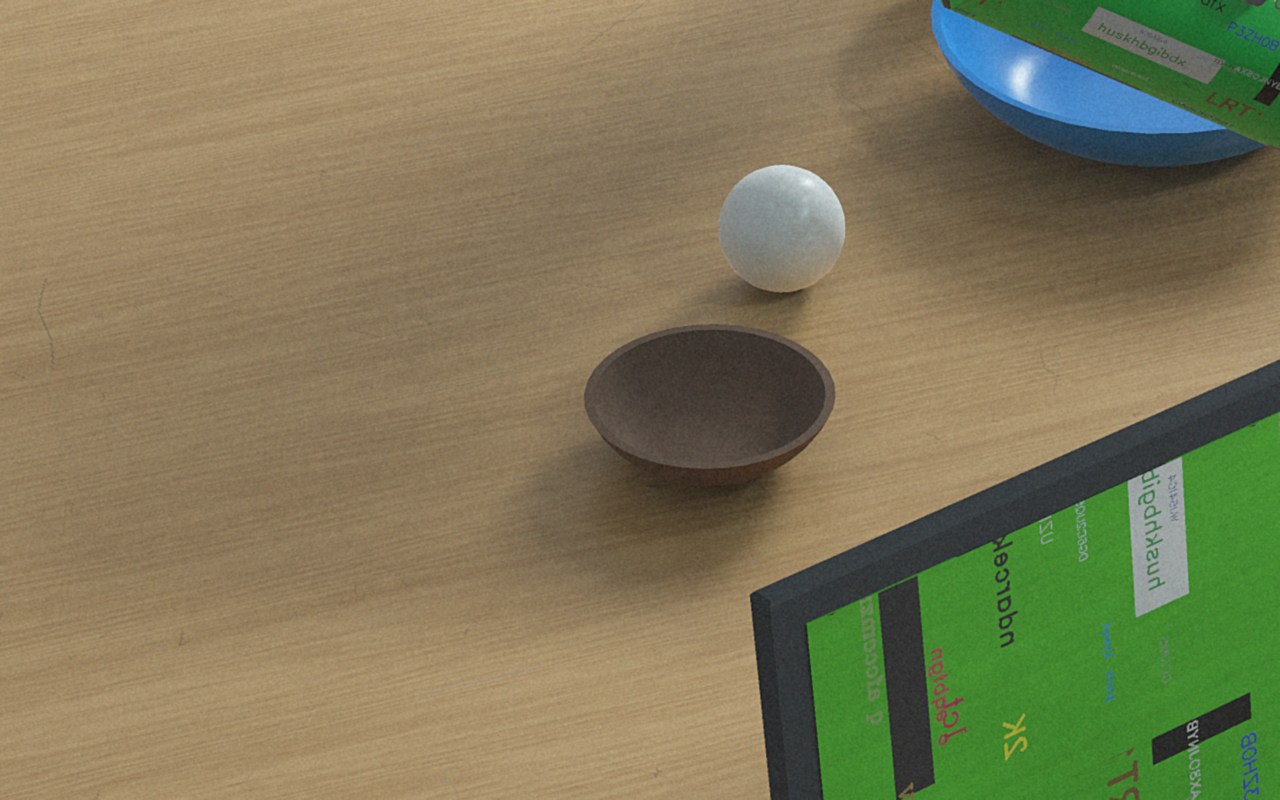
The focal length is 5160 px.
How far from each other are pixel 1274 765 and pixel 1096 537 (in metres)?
0.10

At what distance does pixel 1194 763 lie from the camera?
4.099 feet

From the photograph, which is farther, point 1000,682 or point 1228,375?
point 1228,375

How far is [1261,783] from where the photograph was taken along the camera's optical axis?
4.153ft

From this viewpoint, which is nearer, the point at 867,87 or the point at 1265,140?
the point at 1265,140

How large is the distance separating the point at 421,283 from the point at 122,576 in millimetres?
172

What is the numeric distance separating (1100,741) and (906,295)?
41.3 centimetres

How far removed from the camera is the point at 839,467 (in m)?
1.55

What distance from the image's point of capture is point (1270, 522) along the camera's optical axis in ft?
4.05

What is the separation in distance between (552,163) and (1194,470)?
51.4cm

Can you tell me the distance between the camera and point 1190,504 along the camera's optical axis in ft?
3.99

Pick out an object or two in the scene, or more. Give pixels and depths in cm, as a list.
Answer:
- ball [781, 228]: 160.1 cm

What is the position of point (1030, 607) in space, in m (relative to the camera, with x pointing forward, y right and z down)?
(1.198, 0.091, 0.048)

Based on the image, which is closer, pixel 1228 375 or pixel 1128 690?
pixel 1128 690

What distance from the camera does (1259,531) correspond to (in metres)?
1.23

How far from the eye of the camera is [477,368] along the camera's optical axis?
1597 millimetres

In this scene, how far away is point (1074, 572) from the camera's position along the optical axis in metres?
1.20

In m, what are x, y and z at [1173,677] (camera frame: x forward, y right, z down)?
(1.234, 0.128, 0.066)
